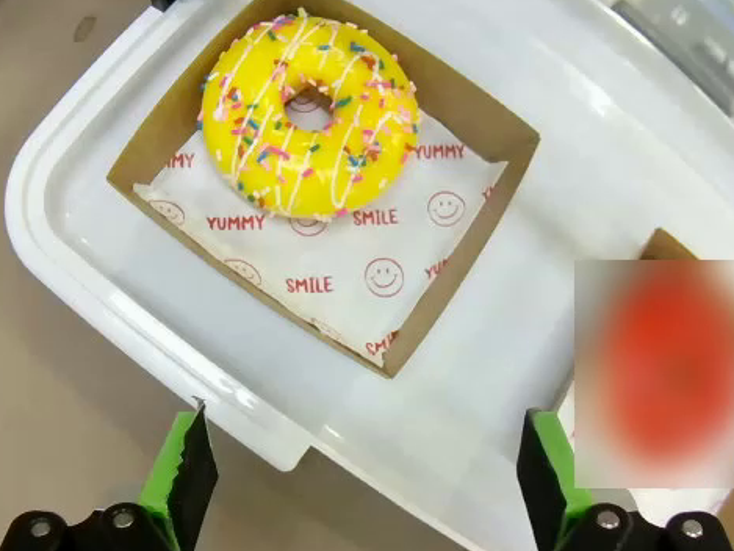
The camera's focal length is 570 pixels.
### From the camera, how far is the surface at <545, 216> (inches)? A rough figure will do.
11 inches

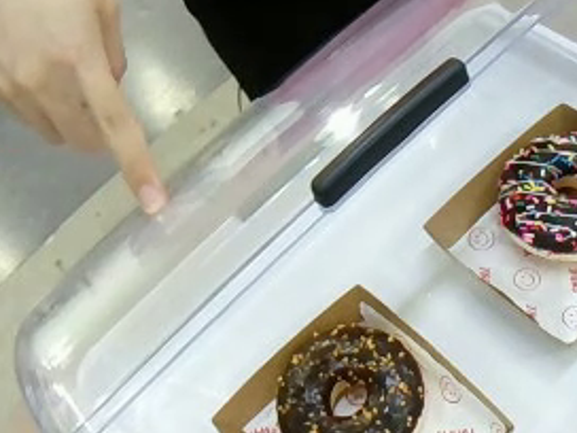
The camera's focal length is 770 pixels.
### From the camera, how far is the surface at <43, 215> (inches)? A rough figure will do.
78 inches

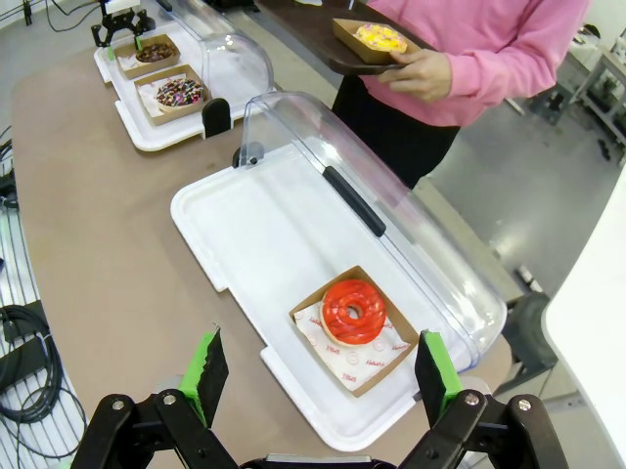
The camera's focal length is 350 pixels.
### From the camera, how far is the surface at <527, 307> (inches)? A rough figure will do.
47 inches

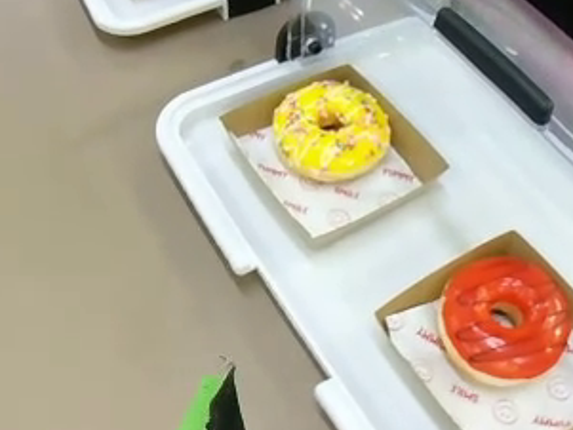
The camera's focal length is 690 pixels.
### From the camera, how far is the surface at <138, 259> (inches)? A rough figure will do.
20 inches

